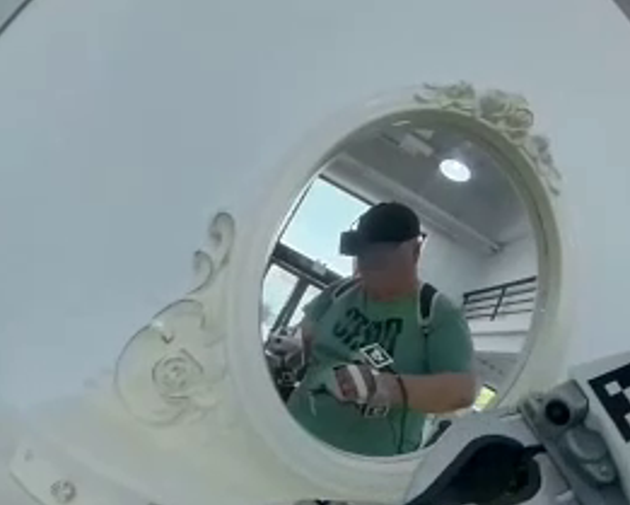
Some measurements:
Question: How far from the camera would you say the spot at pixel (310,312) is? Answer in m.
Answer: approx. 0.531 m

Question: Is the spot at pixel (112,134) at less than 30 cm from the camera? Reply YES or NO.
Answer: NO

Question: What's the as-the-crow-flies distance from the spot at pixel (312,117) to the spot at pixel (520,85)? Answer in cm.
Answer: approx. 42.3 cm

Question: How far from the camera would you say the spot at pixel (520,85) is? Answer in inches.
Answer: approx. 25.2 in

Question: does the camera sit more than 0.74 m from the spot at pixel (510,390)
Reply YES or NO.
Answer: NO

